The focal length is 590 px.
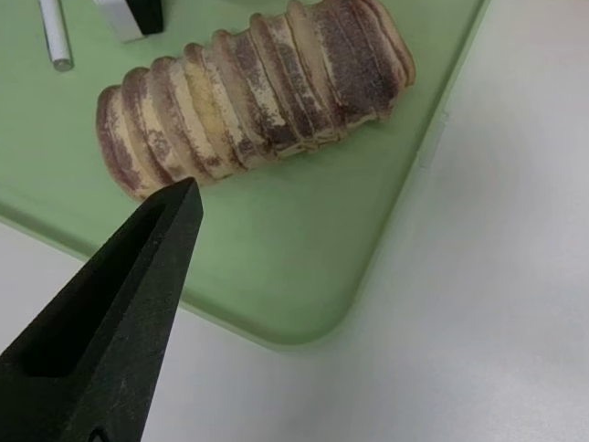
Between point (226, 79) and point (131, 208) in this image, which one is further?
point (131, 208)

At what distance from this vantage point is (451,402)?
0.889 ft

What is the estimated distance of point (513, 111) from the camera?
0.936 feet

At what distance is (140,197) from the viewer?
296mm

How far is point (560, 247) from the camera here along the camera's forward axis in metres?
0.271

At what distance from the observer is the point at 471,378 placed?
0.270 metres

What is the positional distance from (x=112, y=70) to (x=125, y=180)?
0.078 m

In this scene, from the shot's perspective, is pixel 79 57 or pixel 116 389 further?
pixel 79 57

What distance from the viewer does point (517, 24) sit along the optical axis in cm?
29.2

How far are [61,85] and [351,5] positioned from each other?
0.166 m

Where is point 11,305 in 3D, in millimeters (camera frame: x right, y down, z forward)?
(-144, 44, 325)

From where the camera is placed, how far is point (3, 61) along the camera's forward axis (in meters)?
0.347

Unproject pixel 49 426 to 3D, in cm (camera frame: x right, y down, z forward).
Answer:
(-2.8, 2.4, 7.3)

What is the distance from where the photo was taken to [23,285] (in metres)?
0.326

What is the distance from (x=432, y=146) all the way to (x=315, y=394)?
13.4 centimetres

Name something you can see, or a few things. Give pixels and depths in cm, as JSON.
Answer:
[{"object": "bread roll", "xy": [256, 89], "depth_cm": 26.9}]

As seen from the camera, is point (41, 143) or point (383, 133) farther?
point (41, 143)

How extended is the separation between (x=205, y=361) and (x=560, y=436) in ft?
0.566
